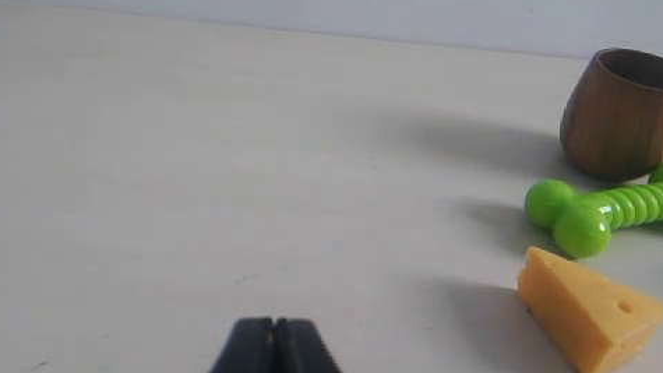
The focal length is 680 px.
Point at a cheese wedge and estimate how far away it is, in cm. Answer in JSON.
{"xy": [600, 322], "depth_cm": 26.5}
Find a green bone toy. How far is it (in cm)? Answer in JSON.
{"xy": [581, 221], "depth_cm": 32.6}
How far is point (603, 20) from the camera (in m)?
0.560
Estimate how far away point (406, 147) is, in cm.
41.7
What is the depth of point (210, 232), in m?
0.331
